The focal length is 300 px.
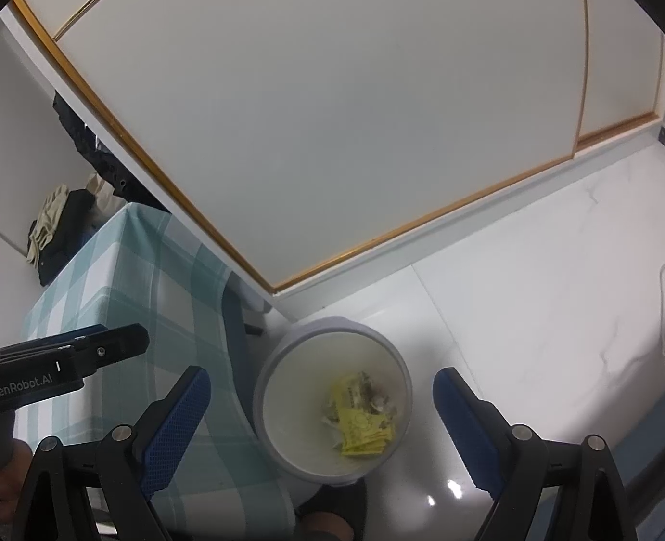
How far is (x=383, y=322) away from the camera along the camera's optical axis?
23.15 inches

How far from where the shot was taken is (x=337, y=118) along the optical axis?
0.33 meters

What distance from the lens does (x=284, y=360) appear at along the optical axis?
1.222ft

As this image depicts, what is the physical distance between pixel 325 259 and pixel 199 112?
33.5 cm

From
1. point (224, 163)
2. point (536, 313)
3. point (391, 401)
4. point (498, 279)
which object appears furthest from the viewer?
point (498, 279)

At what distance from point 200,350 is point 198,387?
12.17 inches

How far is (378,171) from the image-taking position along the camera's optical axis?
0.42m

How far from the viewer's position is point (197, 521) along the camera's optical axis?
179 millimetres

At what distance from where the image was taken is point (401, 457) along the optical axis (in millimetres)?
442

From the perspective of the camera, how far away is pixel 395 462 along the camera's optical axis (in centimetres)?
43.8

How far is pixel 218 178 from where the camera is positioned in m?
0.34

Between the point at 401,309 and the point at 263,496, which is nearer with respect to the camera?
the point at 263,496

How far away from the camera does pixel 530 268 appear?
528 mm

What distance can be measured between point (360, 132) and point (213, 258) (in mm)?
315

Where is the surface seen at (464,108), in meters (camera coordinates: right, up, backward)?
(0.195, 0.241, -0.361)

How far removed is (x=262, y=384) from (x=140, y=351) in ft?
0.77

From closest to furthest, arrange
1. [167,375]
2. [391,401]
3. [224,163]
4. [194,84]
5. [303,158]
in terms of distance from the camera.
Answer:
1. [194,84]
2. [167,375]
3. [224,163]
4. [303,158]
5. [391,401]

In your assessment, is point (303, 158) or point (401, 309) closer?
point (303, 158)

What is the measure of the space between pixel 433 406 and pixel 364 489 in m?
0.20

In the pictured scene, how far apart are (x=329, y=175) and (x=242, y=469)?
39.5 cm

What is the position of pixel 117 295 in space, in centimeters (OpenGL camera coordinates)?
(-23.4, -2.4, -26.1)

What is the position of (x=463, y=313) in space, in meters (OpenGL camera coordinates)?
(0.258, -0.081, -0.539)

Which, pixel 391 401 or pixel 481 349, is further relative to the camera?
pixel 481 349
